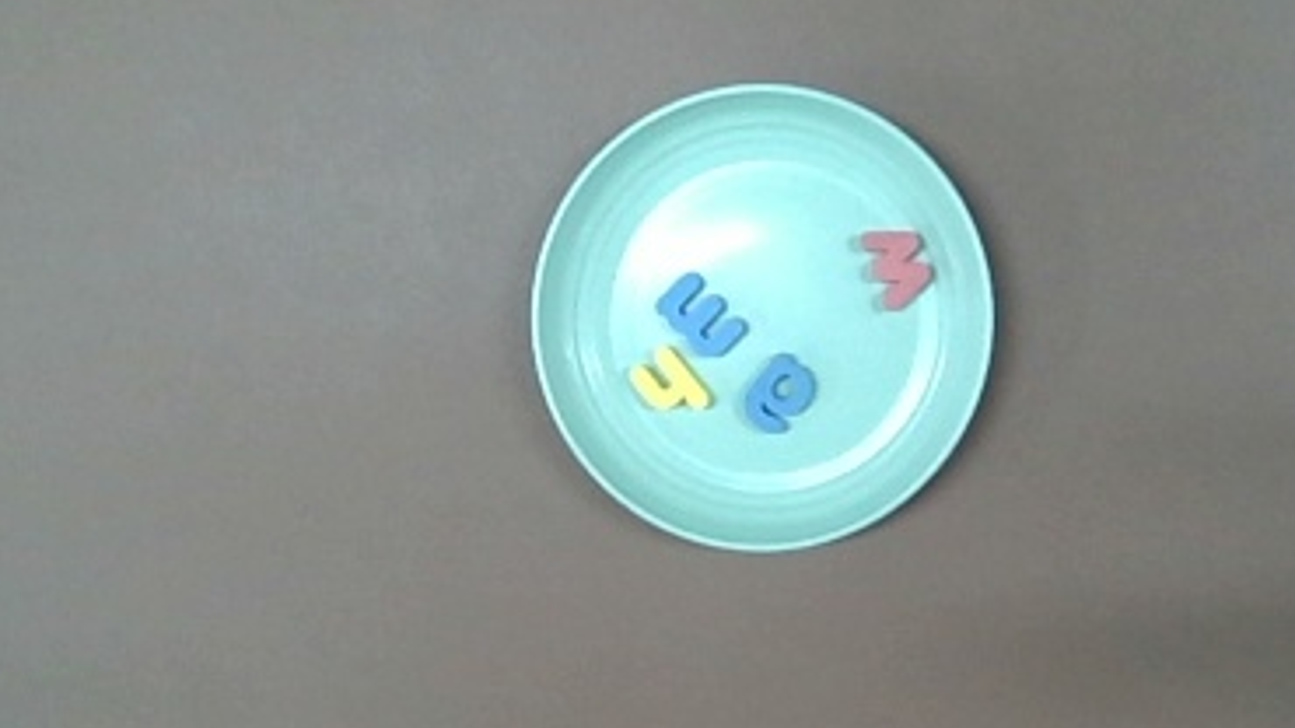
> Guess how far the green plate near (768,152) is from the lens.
~58.5 centimetres
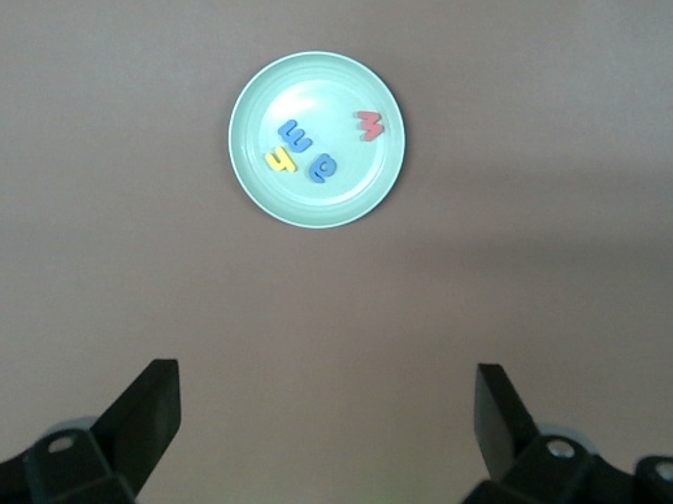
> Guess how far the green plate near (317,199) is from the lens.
~59.5 centimetres
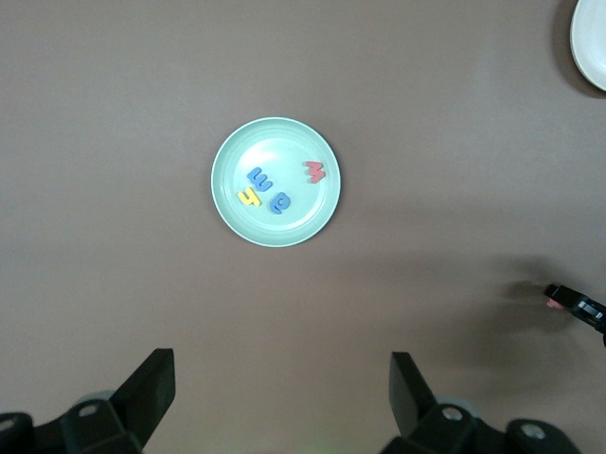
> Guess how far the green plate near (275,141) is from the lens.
~56.9 centimetres
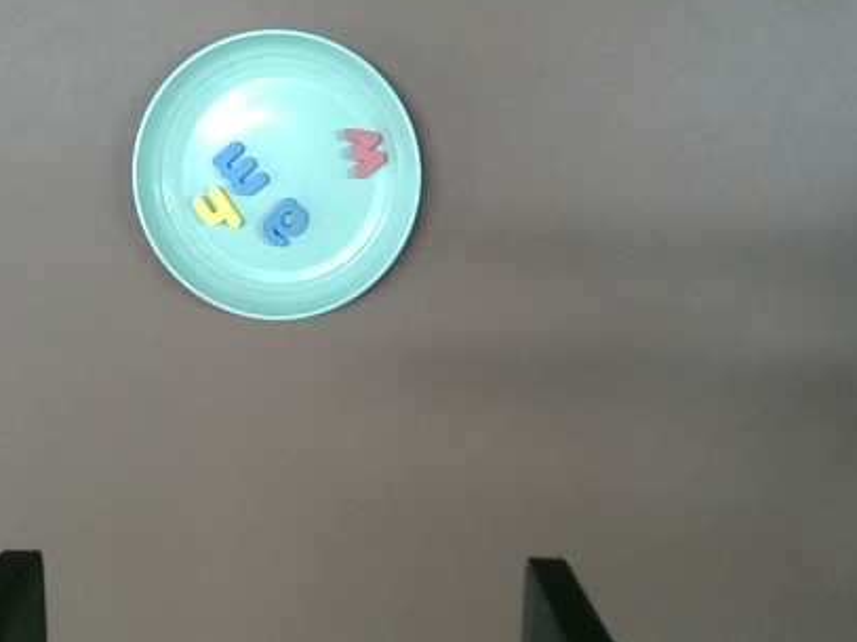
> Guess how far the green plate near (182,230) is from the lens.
~58.3 centimetres
